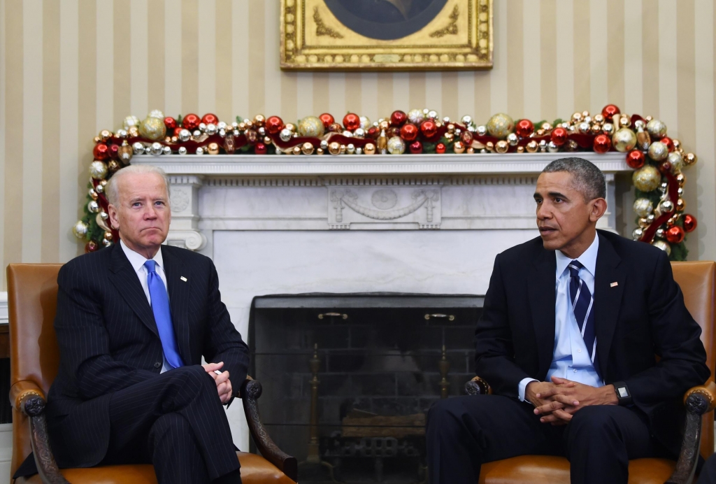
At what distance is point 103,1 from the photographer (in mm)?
3787

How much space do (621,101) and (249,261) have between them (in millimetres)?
2070

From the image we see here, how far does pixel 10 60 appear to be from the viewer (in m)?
3.75

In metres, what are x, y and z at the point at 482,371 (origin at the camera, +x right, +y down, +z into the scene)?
(0.40, 0.42, 2.33)

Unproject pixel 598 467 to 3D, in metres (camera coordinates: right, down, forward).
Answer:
(0.62, 0.58, 1.86)

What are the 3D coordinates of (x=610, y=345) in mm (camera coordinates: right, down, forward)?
(765, 313, 2197)

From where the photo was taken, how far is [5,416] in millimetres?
3430

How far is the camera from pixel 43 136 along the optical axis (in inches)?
148

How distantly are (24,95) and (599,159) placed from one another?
2.92 m

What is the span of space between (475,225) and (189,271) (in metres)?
1.71

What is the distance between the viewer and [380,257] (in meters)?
3.71

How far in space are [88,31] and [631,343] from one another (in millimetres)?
3072

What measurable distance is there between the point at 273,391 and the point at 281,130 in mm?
1302

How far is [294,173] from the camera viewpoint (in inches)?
138

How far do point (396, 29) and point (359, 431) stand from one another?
2.03 metres

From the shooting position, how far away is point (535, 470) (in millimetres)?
2000

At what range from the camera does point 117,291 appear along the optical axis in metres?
2.25

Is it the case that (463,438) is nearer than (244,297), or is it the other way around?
(463,438)

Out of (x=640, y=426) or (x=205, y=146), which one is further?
(x=205, y=146)

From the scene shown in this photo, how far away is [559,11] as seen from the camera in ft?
12.2

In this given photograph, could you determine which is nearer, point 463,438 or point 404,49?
point 463,438
